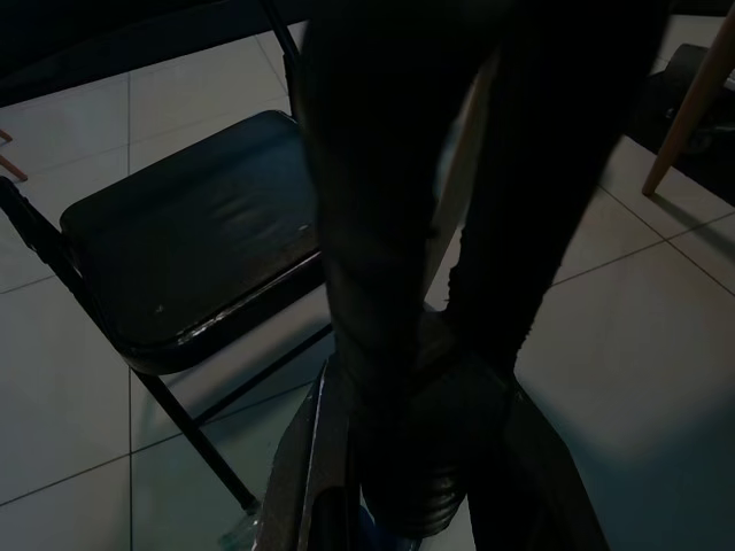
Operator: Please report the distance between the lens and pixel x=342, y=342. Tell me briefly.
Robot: Close to 63 millimeters.
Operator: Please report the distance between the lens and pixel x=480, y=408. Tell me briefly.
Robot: Close to 68 millimeters.
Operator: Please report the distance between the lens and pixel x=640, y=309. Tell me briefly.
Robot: Close to 835 millimeters.
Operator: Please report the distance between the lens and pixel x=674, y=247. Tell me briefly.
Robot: Close to 907 millimeters.
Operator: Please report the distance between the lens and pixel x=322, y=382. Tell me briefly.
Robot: Close to 83 millimeters.
